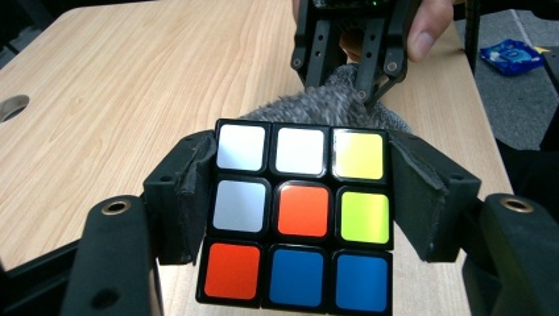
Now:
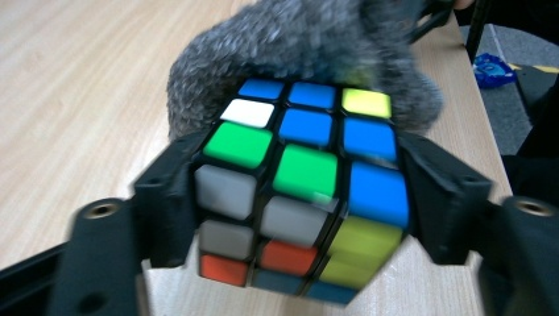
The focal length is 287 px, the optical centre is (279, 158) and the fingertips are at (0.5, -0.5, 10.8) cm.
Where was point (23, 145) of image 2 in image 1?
[74, 180]
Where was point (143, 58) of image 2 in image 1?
[165, 92]
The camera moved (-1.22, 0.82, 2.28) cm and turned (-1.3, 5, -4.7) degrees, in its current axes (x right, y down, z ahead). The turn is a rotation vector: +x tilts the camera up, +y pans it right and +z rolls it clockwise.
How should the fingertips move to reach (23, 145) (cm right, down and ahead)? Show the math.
In image 1: (74, 180)
Lens distortion: small
Without the rotation = (74, 180) rotated by (1.3, -5, 4.7) degrees = (33, 156)
Disparity in y = 156 - 145 = 11 px
Pixels from centre = 156 - 158 = -2 px
Depth = (focal length × move down - pixels from centre × move ahead) / disparity = (287 × 0.82 - (-2) × 2.28) / 11 = (235.34 - (-4.56)) / 11 = 239.9 / 11 = 21.8 cm
Right of the camera ≈ -19.7 cm
Down from the camera ≈ -1.0 cm
From the fingertips = (right, down, depth) - fingertips = (-19.7, -1.0, 21.8) - (0.5, -0.5, 10.8) = (-20.2, -0.5, 11.0) cm
Between the fingers? no
